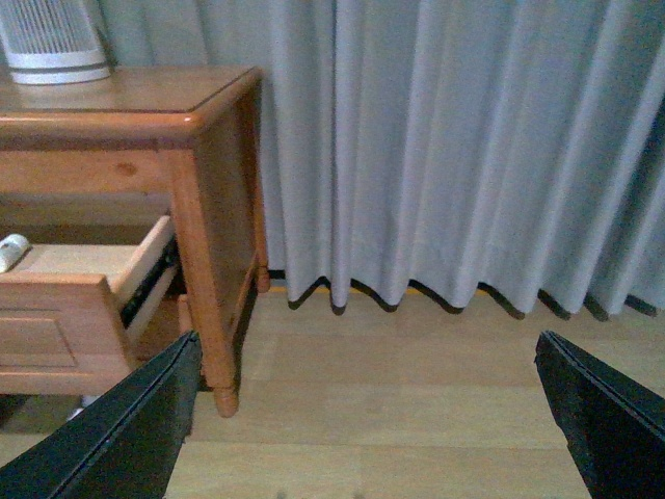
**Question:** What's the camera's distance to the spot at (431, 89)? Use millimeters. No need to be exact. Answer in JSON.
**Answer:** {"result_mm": 687}

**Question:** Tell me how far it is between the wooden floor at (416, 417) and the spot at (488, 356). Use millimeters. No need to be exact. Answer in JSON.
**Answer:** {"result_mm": 224}

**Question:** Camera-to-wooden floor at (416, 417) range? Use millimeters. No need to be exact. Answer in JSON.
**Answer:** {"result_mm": 713}

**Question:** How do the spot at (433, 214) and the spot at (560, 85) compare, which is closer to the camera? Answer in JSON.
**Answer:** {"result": "spot at (560, 85)"}

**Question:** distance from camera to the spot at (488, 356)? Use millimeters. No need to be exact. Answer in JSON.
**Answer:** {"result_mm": 835}

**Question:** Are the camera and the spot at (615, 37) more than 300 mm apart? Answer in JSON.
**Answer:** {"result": true}

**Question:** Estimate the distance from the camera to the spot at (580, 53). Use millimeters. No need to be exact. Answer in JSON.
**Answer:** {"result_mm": 662}

